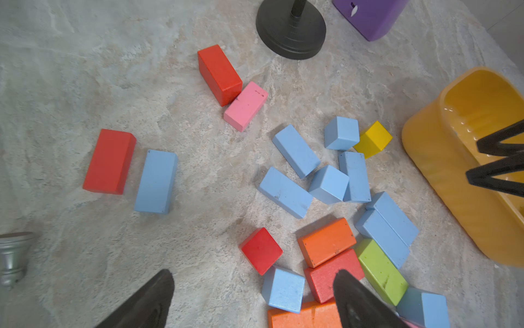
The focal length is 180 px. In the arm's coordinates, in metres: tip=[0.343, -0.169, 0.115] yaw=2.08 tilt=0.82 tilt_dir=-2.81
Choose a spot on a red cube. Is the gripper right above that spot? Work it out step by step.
Red cube: at (261, 248)
Spot straight below the gripper: (237, 257)
Error right in the picture ≈ 0.018 m
Error up in the picture ≈ 0.008 m
Picture right, in the arm's axes = (cos(yaw), sin(yaw)) = (cos(2.08), sin(2.08)) = (-0.487, 0.873)
Picture up, in the arm's axes = (-sin(yaw), cos(yaw)) = (-0.873, -0.487)
Move = error right × picture right + error up × picture up = 0.018 × (-0.487, 0.873) + 0.008 × (-0.873, -0.487) = (-0.016, 0.012) m
Goal = tip + move = (0.343, -0.169) + (-0.016, 0.012) = (0.327, -0.157) m
Length of the move = √((-0.016)² + 0.012²) = 0.02000 m
Lined up (within 0.02 m)? 0.02000 ≥ 0.02, so no
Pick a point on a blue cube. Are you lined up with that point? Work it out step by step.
Blue cube: at (282, 288)
Spot straight below the gripper: (237, 257)
Error right in the picture ≈ 0.038 m
Error up in the picture ≈ -0.022 m
Picture right, in the arm's axes = (cos(yaw), sin(yaw)) = (cos(2.08), sin(2.08)) = (-0.487, 0.873)
Picture up, in the arm's axes = (-sin(yaw), cos(yaw)) = (-0.873, -0.487)
Move = error right × picture right + error up × picture up = 0.038 × (-0.487, 0.873) + (-0.022) × (-0.873, -0.487) = (0.001, 0.044) m
Goal = tip + move = (0.343, -0.169) + (0.001, 0.044) = (0.344, -0.125) m
Length of the move = √(0.001² + 0.044²) = 0.044 m
Lined up (within 0.02 m)? 0.044 ≥ 0.02, so no
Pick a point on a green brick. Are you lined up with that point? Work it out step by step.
Green brick: at (384, 277)
Spot straight below the gripper: (237, 257)
Error right in the picture ≈ 0.157 m
Error up in the picture ≈ -0.020 m
Picture right, in the arm's axes = (cos(yaw), sin(yaw)) = (cos(2.08), sin(2.08)) = (-0.487, 0.873)
Picture up, in the arm's axes = (-sin(yaw), cos(yaw)) = (-0.873, -0.487)
Move = error right × picture right + error up × picture up = 0.157 × (-0.487, 0.873) + (-0.020) × (-0.873, -0.487) = (-0.059, 0.147) m
Goal = tip + move = (0.343, -0.169) + (-0.059, 0.147) = (0.284, -0.022) m
Length of the move = √((-0.059)² + 0.147²) = 0.158 m
Lined up (within 0.02 m)? 0.158 ≥ 0.02, so no
